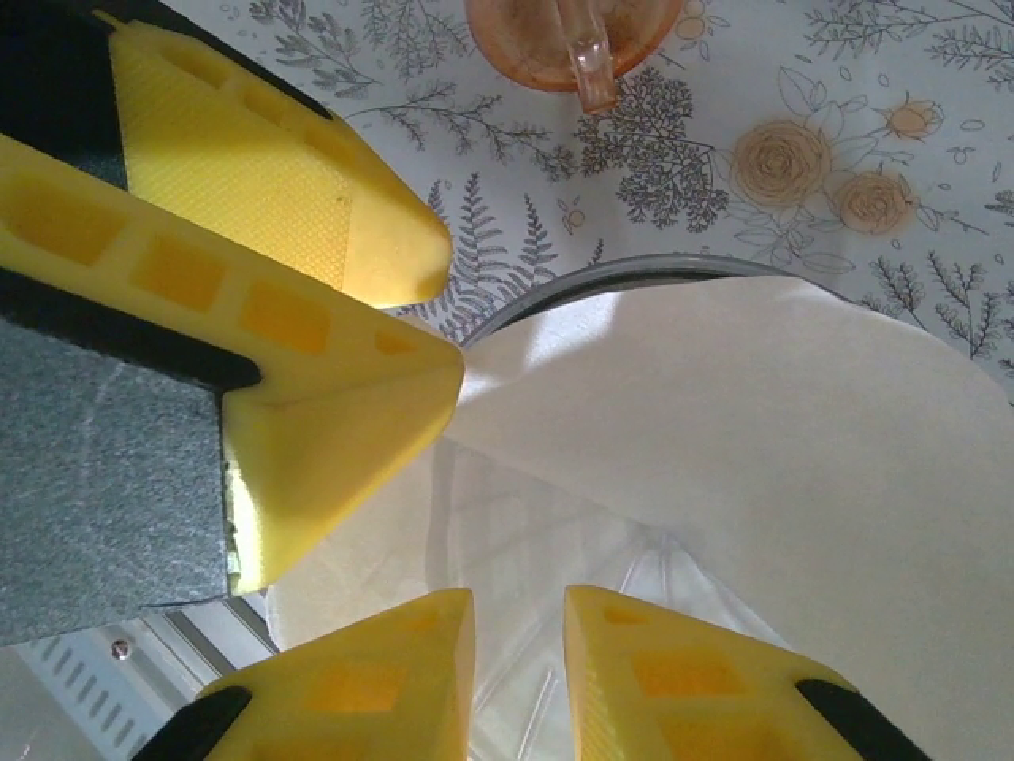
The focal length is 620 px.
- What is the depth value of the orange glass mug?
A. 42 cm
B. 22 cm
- B
